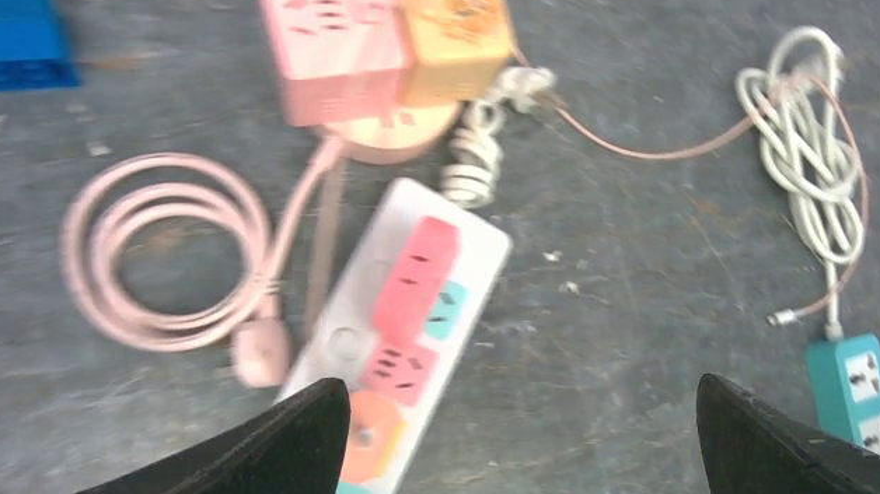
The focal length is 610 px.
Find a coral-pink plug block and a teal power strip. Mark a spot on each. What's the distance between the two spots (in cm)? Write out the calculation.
Coral-pink plug block: at (334, 20), depth ≈ 28.6 cm
Teal power strip: at (847, 364), depth ≈ 46.2 cm
Gap across the image ≈ 38.1 cm
Depth gap = 46.2 − 28.6 = 17.6 cm
Distance = √(gap across the image² + depth gap²) = √(38.1² + 17.6²) = 42.0 cm
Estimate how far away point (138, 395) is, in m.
0.32
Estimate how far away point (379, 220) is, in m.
0.34
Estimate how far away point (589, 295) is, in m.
0.42
